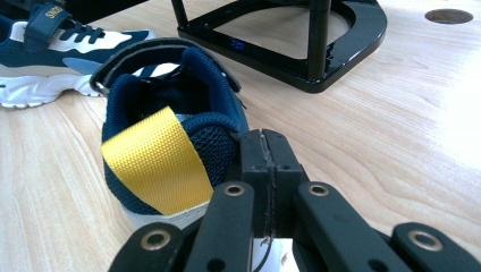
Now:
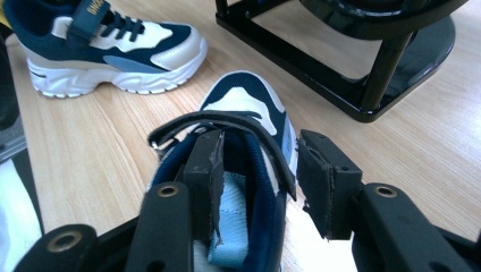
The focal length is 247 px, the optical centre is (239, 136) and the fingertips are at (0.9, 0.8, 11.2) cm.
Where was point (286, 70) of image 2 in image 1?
[241, 63]
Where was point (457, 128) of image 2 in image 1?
[398, 88]
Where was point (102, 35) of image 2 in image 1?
[61, 39]
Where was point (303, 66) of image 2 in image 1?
[255, 56]
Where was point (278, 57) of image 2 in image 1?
[233, 52]
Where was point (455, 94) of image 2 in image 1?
[394, 63]
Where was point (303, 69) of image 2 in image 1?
[255, 57]
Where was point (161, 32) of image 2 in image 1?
[121, 37]
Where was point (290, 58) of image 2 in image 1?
[244, 51]
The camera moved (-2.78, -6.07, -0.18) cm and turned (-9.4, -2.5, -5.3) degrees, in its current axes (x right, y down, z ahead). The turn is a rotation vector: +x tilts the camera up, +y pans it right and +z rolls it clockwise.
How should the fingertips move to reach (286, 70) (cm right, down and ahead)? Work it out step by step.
Match in image 1: (241, 63)
Lens distortion: small
Without the rotation = (241, 63) rotated by (9.4, 2.5, 5.3) degrees = (261, 17)
Parallax in y = 17 - 70 = -53 px
Pixels from centre = 17 - 136 = -119 px
Depth = (focal length * move down - pixels from centre * move ahead) / parallax = (247 * (-6.07) - (-119) * (-0.18)) / (-53) = (-1499.29 - 21.42) / (-53) = -1520.71 / (-53) = 28.7 cm
Right of the camera = (x - centre x) * depth / focal length = (286 - 239) * 28.7 / 247 = 5.5 cm
Down from the camera = (y - centre y) * depth / focal length = (70 - 136) * 28.7 / 247 = -7.7 cm
Offset = (right, down, depth) - fingertips = (5.5, -7.7, 28.7) - (0.9, 0.8, 11.2) = (4.6, -8.5, 17.5) cm
If I closed now, would that point be between the fingertips? no
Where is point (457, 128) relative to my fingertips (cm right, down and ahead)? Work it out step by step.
Match in image 1: (398, 88)
Lens distortion: small
Without the rotation = (398, 88) rotated by (9.4, 2.5, 5.3) degrees = (427, 59)
Parallax in y = 59 - 128 = -69 px
Pixels from centre = 59 - 136 = -77 px
Depth = (focal length * move down - pixels from centre * move ahead) / parallax = (247 * (-6.07) - (-77) * (-0.18)) / (-69) = (-1499.29 - 13.86) / (-69) = -1513.15 / (-69) = 21.9 cm
Right of the camera ≈ 19.6 cm
Down from the camera ≈ -0.7 cm
Offset = (right, down, depth) - fingertips = (19.6, -0.7, 21.9) - (0.9, 0.8, 11.2) = (18.7, -1.5, 10.7) cm
If I closed now, would that point be between the fingertips? no
